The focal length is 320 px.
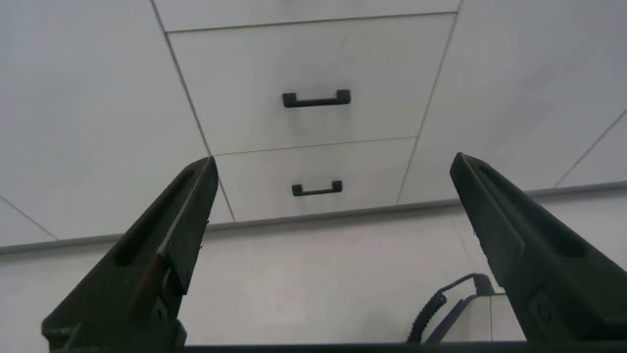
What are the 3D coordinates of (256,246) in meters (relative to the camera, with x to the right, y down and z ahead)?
(-0.130, 0.154, 0.753)

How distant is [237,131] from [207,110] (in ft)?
0.185

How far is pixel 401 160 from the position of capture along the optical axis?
1.937 ft

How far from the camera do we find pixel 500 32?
1.345 ft

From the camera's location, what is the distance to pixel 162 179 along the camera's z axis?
560 millimetres

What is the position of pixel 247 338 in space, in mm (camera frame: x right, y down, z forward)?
(-128, 315, 635)

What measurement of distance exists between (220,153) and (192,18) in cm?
21.8

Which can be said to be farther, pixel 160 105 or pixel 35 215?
pixel 35 215

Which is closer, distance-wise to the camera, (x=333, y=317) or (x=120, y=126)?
(x=120, y=126)

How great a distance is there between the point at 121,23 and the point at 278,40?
17.4 centimetres

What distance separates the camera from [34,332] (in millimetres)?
656

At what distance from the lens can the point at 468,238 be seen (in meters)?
0.771

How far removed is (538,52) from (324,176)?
0.378m

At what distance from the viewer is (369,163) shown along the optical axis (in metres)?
0.584

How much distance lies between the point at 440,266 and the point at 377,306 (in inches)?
7.09

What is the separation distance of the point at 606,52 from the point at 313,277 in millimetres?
642

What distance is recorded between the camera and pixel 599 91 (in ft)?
1.697

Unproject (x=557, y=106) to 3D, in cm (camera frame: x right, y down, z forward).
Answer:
(42.0, -12.8, 53.0)

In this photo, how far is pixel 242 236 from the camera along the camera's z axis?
76.7cm

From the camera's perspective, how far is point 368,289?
2.271 ft

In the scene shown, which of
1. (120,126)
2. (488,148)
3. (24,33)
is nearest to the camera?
(24,33)

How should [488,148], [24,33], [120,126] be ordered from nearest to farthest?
[24,33] < [120,126] < [488,148]

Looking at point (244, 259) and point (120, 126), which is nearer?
point (120, 126)
